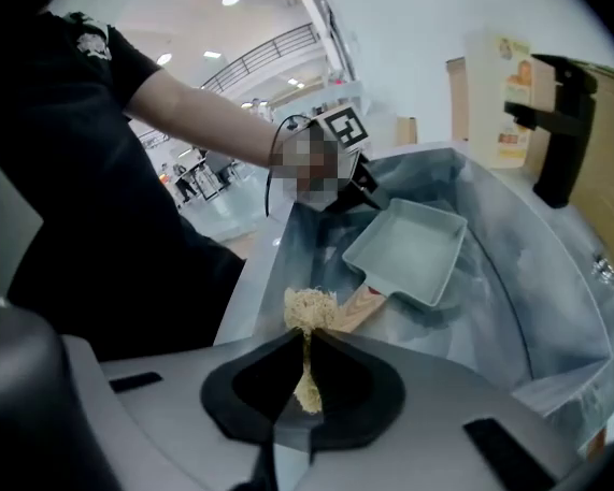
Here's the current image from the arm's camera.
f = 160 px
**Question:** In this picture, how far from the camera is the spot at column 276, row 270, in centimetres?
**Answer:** 20.3 centimetres

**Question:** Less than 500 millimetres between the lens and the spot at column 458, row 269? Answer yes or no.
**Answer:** yes

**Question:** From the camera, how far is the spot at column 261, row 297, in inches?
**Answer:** 6.5 inches

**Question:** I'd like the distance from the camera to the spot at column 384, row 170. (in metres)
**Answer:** 0.312 metres

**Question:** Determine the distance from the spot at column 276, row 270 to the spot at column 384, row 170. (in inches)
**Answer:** 11.9 inches

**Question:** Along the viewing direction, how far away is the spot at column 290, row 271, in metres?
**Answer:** 0.240 metres

